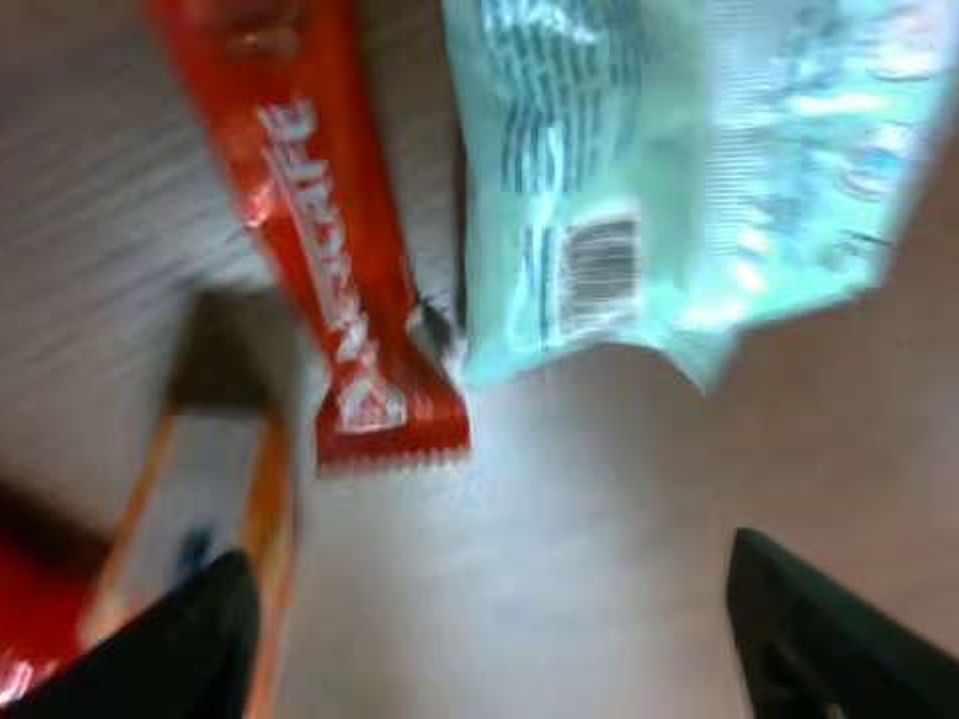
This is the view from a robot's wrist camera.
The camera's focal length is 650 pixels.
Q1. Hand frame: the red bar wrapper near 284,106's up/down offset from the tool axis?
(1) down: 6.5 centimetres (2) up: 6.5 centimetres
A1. (2)

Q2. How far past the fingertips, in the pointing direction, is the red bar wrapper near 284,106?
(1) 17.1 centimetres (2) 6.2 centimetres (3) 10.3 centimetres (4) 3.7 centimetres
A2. (4)

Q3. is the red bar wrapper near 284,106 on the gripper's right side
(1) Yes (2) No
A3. (2)

